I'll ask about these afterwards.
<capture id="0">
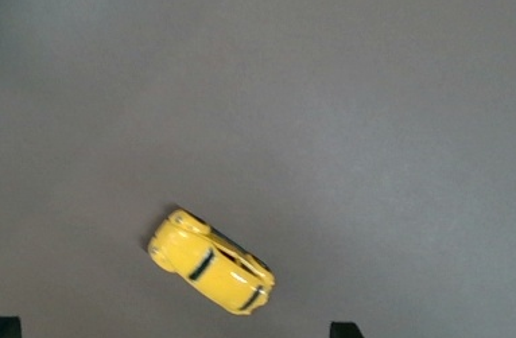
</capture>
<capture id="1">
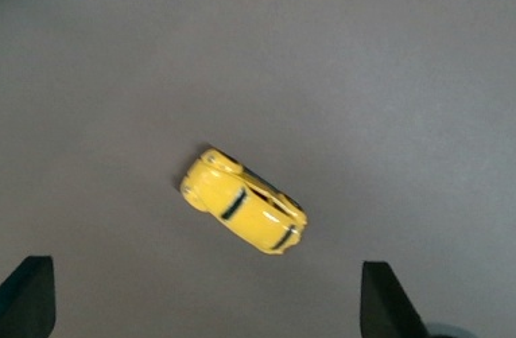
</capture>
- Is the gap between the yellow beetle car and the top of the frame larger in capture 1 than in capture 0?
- no
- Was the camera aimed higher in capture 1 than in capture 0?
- no
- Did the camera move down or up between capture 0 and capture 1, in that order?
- down
